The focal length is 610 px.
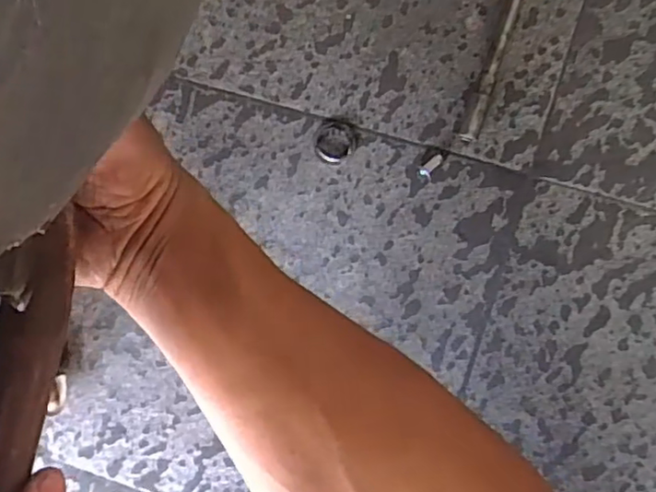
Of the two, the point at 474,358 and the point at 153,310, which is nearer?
the point at 153,310

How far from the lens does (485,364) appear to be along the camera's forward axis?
41.2 cm

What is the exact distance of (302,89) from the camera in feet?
1.379

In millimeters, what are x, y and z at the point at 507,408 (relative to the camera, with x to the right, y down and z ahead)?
(121, 110, 412)

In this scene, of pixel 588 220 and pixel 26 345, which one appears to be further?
pixel 588 220

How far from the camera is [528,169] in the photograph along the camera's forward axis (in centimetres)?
40.6

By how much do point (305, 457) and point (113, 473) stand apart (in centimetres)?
28.2

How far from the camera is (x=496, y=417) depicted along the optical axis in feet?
1.358

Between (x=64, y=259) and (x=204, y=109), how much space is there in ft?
0.765

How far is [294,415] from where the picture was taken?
23.4 centimetres

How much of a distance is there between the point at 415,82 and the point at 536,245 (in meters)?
0.136

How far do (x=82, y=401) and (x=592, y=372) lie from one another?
0.364 metres

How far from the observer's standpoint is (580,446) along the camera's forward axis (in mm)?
405

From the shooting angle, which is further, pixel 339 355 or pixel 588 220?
pixel 588 220

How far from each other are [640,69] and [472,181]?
0.127 m

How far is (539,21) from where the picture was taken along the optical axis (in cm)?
39.9

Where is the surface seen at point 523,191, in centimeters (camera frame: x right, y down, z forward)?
(13.0, -3.7, 40.5)

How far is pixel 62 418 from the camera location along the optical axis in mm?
456

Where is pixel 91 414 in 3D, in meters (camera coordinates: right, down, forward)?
(-0.177, 0.126, 0.454)

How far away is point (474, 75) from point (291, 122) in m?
0.127

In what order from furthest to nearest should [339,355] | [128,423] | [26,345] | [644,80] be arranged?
1. [128,423]
2. [644,80]
3. [339,355]
4. [26,345]

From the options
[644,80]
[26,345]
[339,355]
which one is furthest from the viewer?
[644,80]

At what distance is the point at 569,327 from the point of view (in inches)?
15.83
